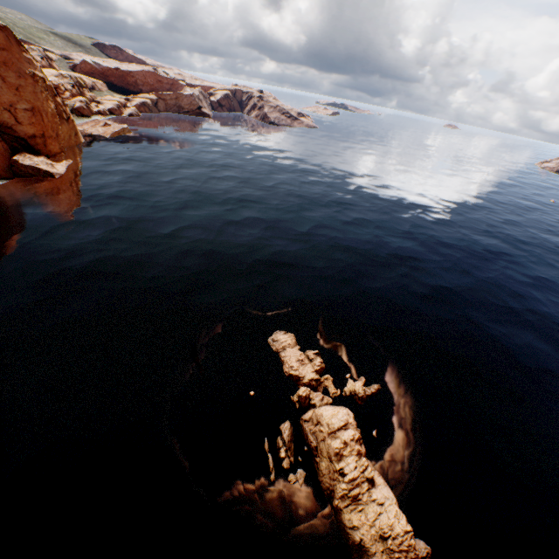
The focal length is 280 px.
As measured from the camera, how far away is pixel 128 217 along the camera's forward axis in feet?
126

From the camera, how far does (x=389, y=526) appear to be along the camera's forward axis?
1437 cm

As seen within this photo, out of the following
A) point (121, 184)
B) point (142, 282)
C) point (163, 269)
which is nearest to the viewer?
point (142, 282)

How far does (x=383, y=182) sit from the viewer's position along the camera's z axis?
73375 millimetres

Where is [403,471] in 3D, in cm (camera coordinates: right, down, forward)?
(797, 1227, 1789)

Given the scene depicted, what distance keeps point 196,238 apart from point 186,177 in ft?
78.6

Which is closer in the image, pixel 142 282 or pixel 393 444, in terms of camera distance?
pixel 393 444

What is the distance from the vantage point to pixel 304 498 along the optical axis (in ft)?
52.3

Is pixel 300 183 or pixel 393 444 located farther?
pixel 300 183

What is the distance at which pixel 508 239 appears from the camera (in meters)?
54.0

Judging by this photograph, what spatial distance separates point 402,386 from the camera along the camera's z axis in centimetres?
2308

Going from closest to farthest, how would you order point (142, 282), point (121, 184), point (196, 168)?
point (142, 282) < point (121, 184) < point (196, 168)

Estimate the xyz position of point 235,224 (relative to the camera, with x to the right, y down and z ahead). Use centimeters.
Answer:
(-661, -832, 4191)

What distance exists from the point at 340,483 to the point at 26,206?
47327mm

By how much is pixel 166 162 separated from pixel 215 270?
4041 cm

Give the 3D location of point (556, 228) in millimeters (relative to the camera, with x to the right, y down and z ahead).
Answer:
(64058, -11803, 64562)

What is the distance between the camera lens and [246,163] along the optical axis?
6856 centimetres

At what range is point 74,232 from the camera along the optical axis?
33.7 m

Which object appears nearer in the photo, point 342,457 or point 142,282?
point 342,457

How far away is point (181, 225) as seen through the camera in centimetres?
3897

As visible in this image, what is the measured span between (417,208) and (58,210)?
64.5 m

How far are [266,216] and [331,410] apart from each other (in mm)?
33813

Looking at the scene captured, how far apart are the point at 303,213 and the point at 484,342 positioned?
32.0 meters
